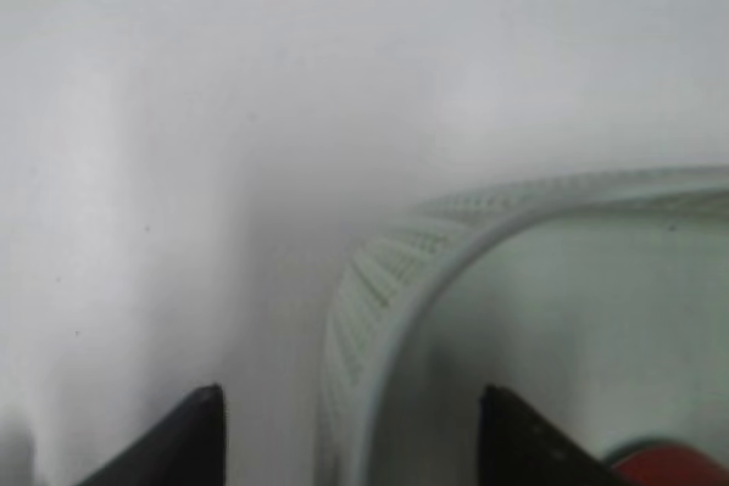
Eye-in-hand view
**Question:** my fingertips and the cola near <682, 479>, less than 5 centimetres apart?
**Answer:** No

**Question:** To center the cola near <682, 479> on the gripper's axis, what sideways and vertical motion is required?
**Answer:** 9.1 centimetres right, then 3.8 centimetres down

